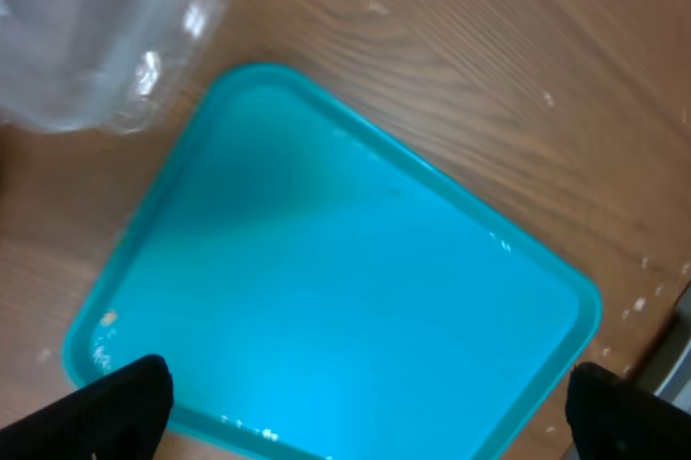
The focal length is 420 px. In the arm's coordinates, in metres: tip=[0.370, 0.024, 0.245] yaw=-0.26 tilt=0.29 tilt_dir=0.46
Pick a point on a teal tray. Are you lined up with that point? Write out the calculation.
Teal tray: pixel (367, 325)
Going straight down, the gripper lands at: (301, 193)
Error right in the image ≈ 0.055 m
Error up in the image ≈ -0.121 m
Image right, in the arm's axes = (cos(yaw), sin(yaw)) = (cos(-0.26), sin(-0.26)) = (0.966, -0.257)
Image up, in the arm's axes = (-sin(yaw), cos(yaw)) = (0.257, 0.966)
Move = error right · image right + error up · image up = 0.055 · (0.966, -0.257) + (-0.121) · (0.257, 0.966) = (0.022, -0.131) m
Target = tip + move = (0.370, 0.024) + (0.022, -0.131) = (0.392, -0.107) m
Distance to move = √(0.022² + (-0.131)²) = 0.133 m
Lined up (within 0.02 m)? 0.133 ≥ 0.02, so no
